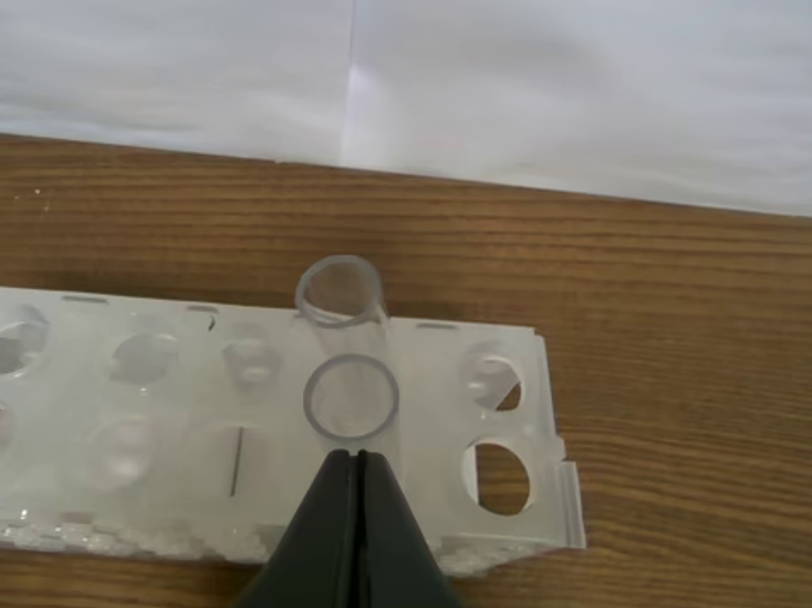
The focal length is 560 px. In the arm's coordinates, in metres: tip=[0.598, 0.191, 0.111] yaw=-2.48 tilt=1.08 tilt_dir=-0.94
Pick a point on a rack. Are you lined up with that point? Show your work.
Rack: at (16, 429)
Going straight down, the gripper lands at: (336, 581)
Offset right in the image: about -0.078 m
Offset up in the image: about 0.018 m
Image right, in the arm's axes = (cos(yaw), sin(yaw)) = (cos(-2.48), sin(-2.48)) = (-0.789, -0.614)
Image up, in the arm's axes = (-sin(yaw), cos(yaw)) = (0.614, -0.789)
Move = offset right * image right + offset up * image up = -0.078 * (-0.789, -0.614) + 0.018 * (0.614, -0.789) = (0.073, 0.034) m
New position = tip + move = (0.598, 0.191) + (0.073, 0.034) = (0.671, 0.225) m
Length of the move = sqrt(0.073^2 + 0.034^2) = 0.081 m
Lined up (within 0.02 m)? 0.081 >= 0.02, so no
